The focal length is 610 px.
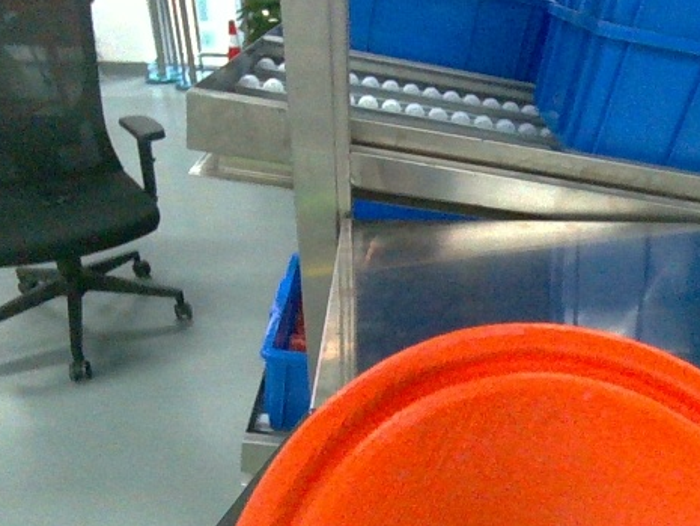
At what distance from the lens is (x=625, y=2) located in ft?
2.280

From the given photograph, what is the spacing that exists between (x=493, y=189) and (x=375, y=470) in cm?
66.5

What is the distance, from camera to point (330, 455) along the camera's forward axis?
0.279 feet

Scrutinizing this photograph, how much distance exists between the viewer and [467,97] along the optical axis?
1.086 metres

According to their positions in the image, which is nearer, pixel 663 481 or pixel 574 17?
pixel 663 481

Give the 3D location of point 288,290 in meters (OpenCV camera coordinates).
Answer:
(-0.113, 0.051, 1.140)

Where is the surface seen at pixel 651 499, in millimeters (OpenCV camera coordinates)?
(42, 33, 80)

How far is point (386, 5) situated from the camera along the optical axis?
114.5 centimetres

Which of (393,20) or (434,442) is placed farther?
(393,20)

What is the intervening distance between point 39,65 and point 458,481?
2.060 m

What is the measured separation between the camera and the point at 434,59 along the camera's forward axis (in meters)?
1.189

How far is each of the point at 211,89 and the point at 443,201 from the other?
30.0cm

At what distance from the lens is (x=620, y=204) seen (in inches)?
27.94

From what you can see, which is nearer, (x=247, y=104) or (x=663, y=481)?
(x=663, y=481)

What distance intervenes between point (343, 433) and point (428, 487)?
14mm

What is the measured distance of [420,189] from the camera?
28.41 inches

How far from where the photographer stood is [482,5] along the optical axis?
1.136 meters
